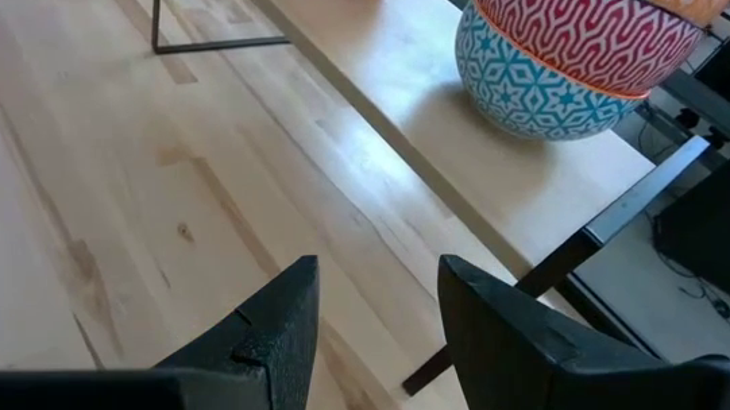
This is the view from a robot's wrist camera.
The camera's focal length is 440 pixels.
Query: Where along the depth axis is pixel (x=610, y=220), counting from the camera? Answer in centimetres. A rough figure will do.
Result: 19 centimetres
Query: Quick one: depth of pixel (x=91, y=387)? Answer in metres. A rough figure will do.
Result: 0.03 metres
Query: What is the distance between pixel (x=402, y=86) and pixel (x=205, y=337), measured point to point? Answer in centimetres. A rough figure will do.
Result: 23 centimetres
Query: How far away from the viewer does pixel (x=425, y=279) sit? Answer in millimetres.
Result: 366 millimetres
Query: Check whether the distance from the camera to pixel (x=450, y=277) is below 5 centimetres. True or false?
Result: False
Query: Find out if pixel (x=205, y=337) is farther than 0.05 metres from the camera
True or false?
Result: True
